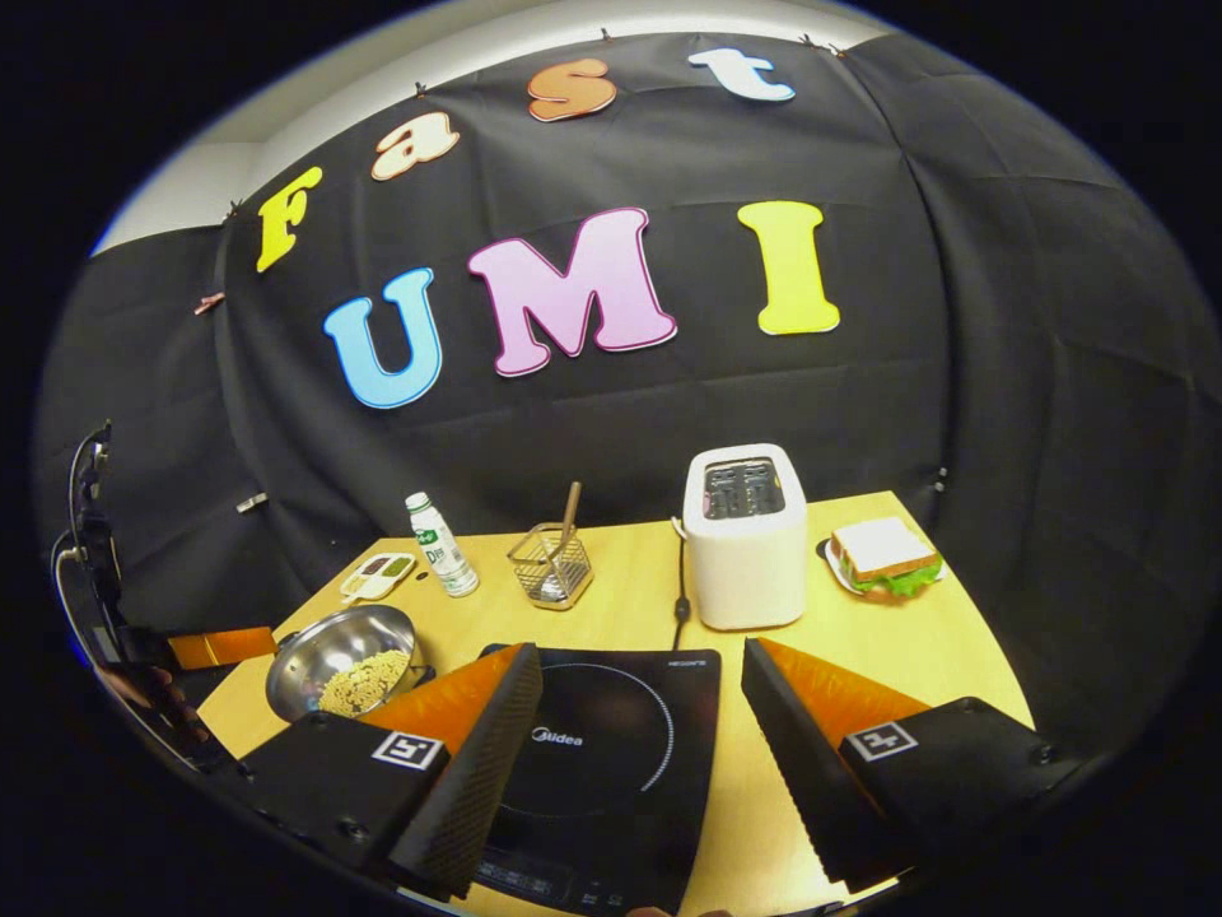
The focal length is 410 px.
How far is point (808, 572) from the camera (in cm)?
51.0
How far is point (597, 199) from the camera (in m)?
0.663
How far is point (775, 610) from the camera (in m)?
0.421
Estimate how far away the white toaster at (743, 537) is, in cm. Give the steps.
Actual size ~ 12.9 cm
Opposite edges: (685, 543), (808, 532)
Size in the image = sqrt((808 - 685)**2 + (543 - 532)**2) = 123 px
Distance from the camera = focal length * actual size / size in the image = 410 * 12.9 / 123 = 43.0 cm
